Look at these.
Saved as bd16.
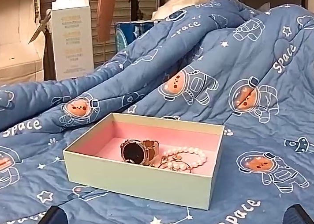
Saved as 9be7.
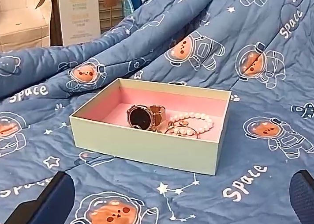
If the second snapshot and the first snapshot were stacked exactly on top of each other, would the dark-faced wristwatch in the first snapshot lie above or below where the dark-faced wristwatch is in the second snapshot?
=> Below.
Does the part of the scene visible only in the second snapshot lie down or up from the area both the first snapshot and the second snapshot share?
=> Down.
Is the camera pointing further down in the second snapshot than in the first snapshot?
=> Yes.
